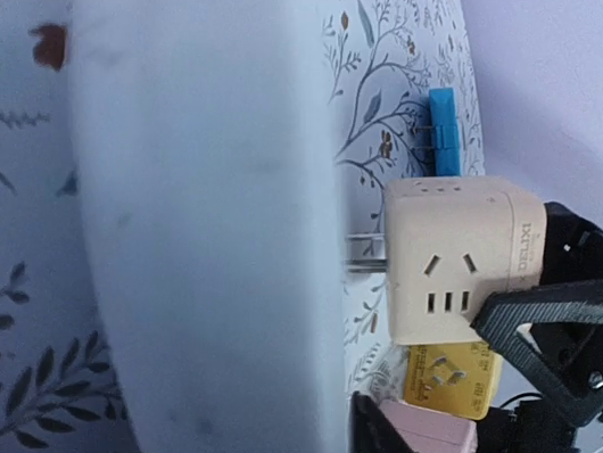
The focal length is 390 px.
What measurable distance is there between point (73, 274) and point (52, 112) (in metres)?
0.036

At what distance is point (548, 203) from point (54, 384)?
0.759ft

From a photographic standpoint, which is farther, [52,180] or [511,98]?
[511,98]

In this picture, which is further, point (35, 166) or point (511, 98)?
point (511, 98)

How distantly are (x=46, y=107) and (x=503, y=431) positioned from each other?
1.609 feet

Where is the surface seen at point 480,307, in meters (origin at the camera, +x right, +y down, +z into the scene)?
(0.065, 0.030, 0.129)

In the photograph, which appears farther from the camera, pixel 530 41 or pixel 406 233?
pixel 530 41

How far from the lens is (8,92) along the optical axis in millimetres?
60

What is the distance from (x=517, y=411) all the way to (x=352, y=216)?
1.249ft

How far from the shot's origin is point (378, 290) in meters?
0.199

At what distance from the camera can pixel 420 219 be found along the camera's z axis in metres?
0.129

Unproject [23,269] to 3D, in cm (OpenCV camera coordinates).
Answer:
(-5.8, 0.9, 6.6)

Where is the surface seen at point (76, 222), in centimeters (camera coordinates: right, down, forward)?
(-5.0, -0.1, 7.6)

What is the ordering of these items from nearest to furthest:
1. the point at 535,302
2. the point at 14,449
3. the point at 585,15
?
1. the point at 14,449
2. the point at 535,302
3. the point at 585,15

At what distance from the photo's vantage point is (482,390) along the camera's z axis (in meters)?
0.215

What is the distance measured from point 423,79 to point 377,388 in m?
0.207

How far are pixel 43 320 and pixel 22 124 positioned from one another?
42 mm

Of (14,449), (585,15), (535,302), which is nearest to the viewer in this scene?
(14,449)

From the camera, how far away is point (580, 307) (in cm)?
11.1

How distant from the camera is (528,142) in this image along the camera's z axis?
0.445m

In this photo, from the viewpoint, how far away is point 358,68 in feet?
0.578

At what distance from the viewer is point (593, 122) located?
386 millimetres

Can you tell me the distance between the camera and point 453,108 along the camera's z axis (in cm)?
22.6
